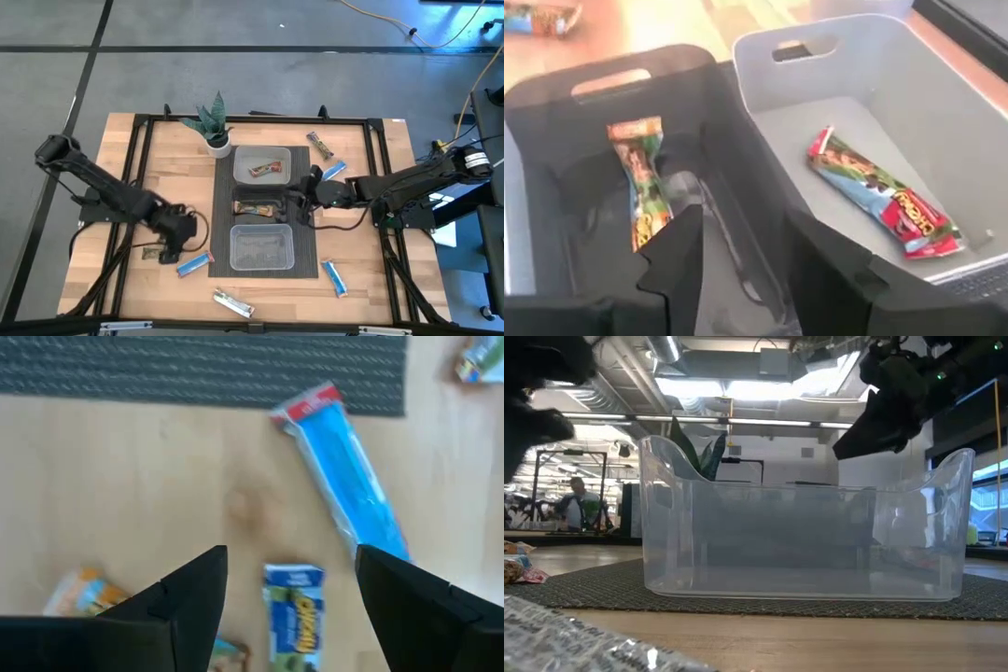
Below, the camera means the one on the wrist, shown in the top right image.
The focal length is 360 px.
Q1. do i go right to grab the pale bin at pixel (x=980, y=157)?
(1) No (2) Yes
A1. 2

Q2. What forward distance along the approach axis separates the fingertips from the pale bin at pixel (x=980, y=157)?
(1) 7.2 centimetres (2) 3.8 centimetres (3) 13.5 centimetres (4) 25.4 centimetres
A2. 3

